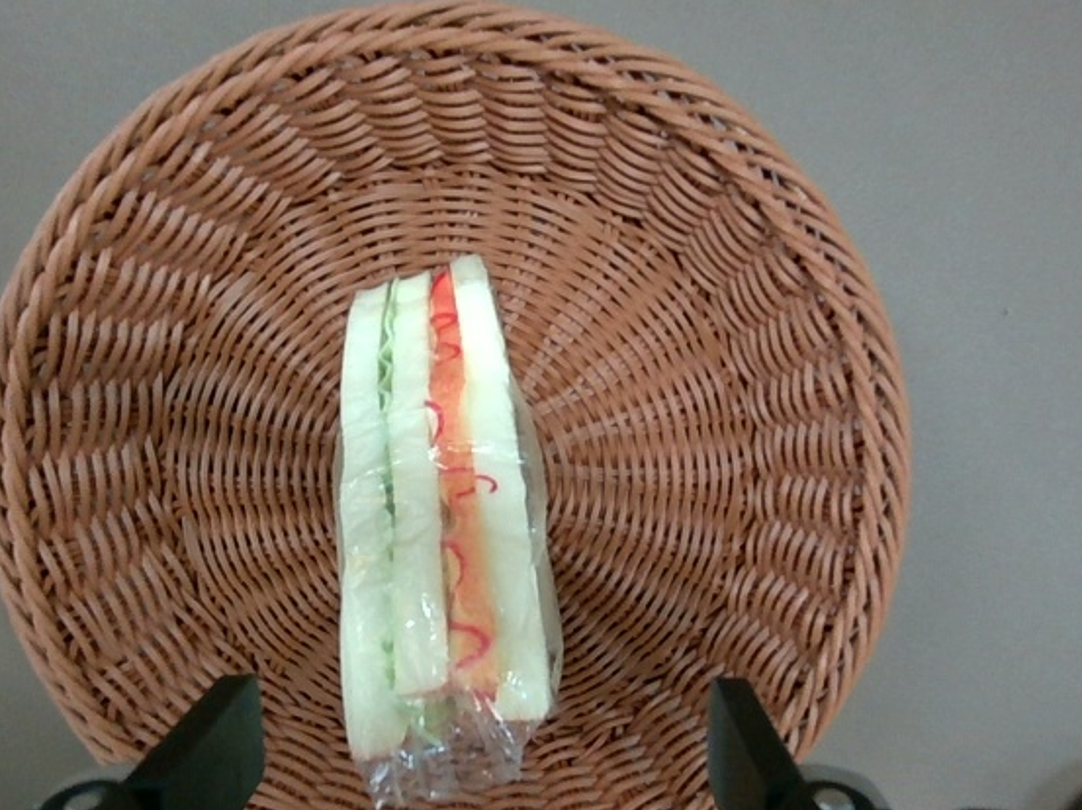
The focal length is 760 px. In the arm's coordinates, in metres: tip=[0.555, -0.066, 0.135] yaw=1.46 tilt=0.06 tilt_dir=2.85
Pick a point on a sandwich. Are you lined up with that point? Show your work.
Sandwich: pixel (441, 554)
Going straight down, the gripper lands at: (493, 673)
Offset right in the picture ≈ -0.012 m
Offset up in the picture ≈ 0.025 m
Picture right, in the arm's axes = (cos(yaw), sin(yaw)) = (cos(1.46), sin(1.46)) = (0.111, 0.994)
Picture up, in the arm's axes = (-sin(yaw), cos(yaw)) = (-0.994, 0.111)
Move = offset right × picture right + offset up × picture up = -0.012 × (0.111, 0.994) + 0.025 × (-0.994, 0.111) = (-0.026, -0.009) m
Goal = tip + move = (0.555, -0.066) + (-0.026, -0.009) = (0.529, -0.075) m
Length of the move = √((-0.026)² + (-0.009)²) = 0.028 m
Lined up (within 0.02 m)? 0.028 ≥ 0.02, so no
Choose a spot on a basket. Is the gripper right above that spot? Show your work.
Basket: pixel (738, 359)
Going straight down, the gripper lands at: (493, 673)
Offset right in the picture ≈ 0.085 m
Offset up in the picture ≈ 0.070 m
Picture right, in the arm's axes = (cos(yaw), sin(yaw)) = (cos(1.46), sin(1.46)) = (0.111, 0.994)
Picture up, in the arm's axes = (-sin(yaw), cos(yaw)) = (-0.994, 0.111)
Move = offset right × picture right + offset up × picture up = 0.085 × (0.111, 0.994) + 0.070 × (-0.994, 0.111) = (-0.060, 0.092) m
Goal = tip + move = (0.555, -0.066) + (-0.060, 0.092) = (0.495, 0.026) m
Length of the move = √((-0.060)² + 0.092²) = 0.110 m
Lined up (within 0.02 m)? 0.110 ≥ 0.02, so no
